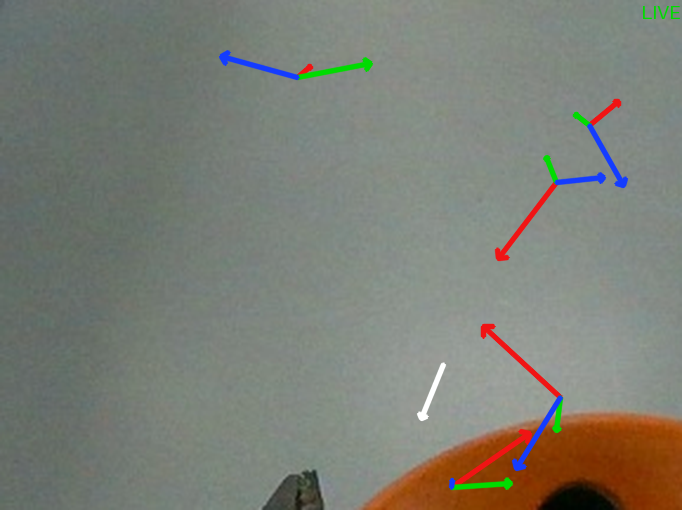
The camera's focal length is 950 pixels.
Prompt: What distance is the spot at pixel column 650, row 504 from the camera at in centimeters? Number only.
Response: 7

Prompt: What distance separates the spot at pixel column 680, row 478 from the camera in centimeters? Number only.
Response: 7

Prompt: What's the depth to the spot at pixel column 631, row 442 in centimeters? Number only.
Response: 7

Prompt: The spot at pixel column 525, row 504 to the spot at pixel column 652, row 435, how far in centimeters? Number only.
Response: 1

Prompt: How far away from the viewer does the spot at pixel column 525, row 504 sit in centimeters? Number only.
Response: 7

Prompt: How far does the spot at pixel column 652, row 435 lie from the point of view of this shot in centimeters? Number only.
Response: 7

